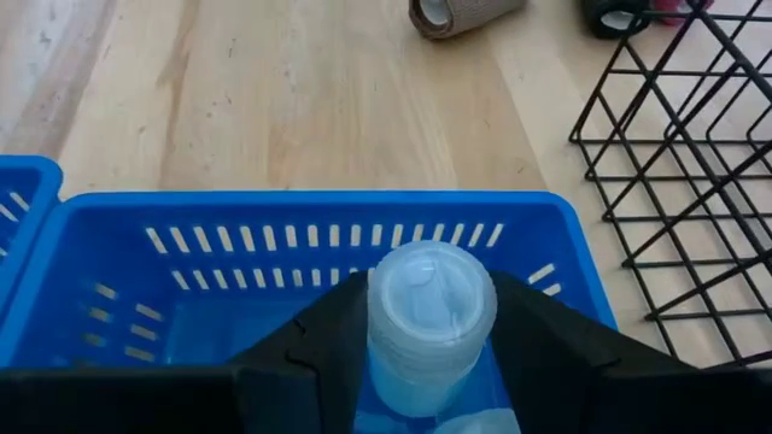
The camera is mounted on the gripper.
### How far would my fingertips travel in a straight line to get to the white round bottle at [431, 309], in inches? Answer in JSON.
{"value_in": 0.5}

